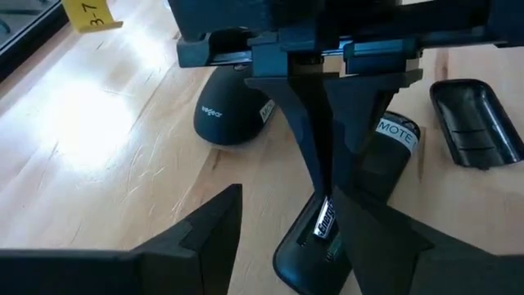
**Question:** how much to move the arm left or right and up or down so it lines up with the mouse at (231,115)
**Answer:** Left: 1.4 inches; up: 0.4 inches.

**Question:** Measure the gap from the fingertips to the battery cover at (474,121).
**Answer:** 6.3 inches.

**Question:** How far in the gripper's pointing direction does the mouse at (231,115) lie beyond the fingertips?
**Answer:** 4.1 inches.

